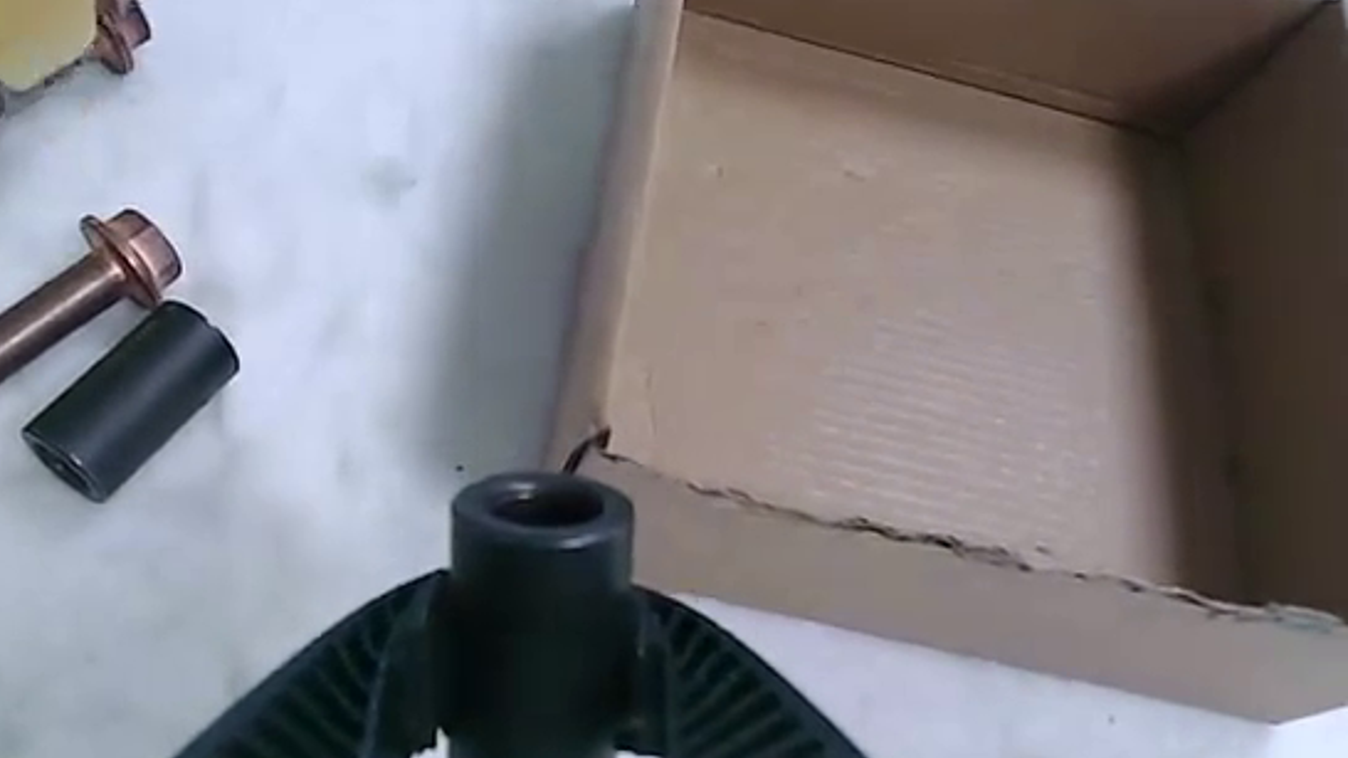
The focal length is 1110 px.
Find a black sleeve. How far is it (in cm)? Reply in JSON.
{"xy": [539, 690], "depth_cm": 12.1}
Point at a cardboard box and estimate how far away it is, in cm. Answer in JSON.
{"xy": [954, 591], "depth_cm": 18.7}
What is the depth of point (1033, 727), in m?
0.21
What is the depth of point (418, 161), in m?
0.25
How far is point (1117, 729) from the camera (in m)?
0.21
